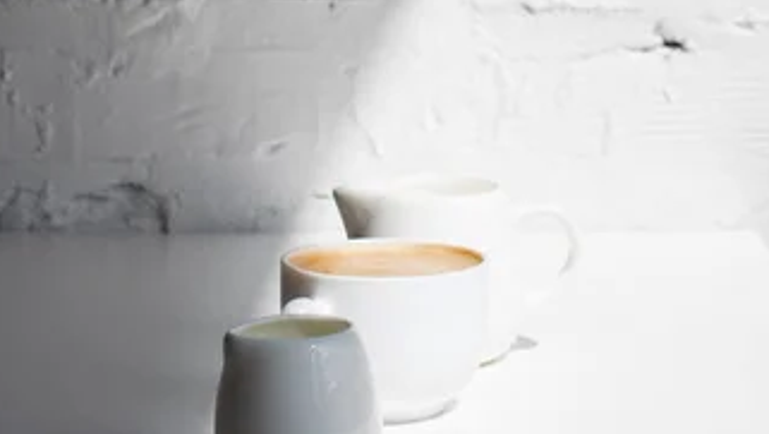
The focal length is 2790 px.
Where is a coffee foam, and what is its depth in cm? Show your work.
Position in the image: (384, 260)
Edge pixels: (288, 260), (480, 257)
Span in the image = sqrt((480 - 288)^2 + (260 - 257)^2) = 192 px
Actual span: about 8.7 cm
Depth = focal length * actual span / span in the image = 2790 * 8.7 / 192 = 126.4 cm
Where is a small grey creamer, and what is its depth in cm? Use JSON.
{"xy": [295, 408], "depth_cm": 109.4}
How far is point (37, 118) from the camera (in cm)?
163.4
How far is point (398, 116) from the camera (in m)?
1.63
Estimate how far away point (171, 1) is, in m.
1.63
